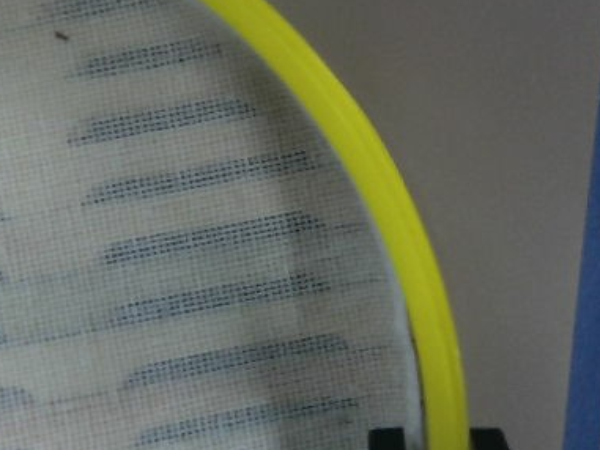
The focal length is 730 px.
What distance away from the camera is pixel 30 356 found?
182 mm

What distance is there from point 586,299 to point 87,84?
0.436 ft

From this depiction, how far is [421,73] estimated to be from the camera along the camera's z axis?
183mm

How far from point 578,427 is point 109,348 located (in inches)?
4.69

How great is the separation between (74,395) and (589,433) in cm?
12.9

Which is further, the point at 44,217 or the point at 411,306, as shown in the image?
the point at 44,217

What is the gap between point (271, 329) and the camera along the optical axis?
174 mm

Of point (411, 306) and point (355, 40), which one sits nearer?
point (411, 306)

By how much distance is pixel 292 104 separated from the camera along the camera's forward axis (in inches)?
6.48

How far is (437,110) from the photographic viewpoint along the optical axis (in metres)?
0.183

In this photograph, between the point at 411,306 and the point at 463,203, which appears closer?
the point at 411,306

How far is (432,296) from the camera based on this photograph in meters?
0.139

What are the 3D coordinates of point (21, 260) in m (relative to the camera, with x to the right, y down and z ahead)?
(-0.065, 0.008, 0.180)

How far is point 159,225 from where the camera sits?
176 mm

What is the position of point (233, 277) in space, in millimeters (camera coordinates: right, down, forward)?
(-15, 12, 175)

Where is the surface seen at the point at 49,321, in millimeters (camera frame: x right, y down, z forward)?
(-59, 23, 181)

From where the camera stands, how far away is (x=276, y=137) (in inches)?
6.61

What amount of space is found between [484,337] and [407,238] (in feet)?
0.191

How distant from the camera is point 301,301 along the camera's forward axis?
0.172 m

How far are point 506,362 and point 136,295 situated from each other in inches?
3.68

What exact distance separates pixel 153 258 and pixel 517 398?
0.321 ft
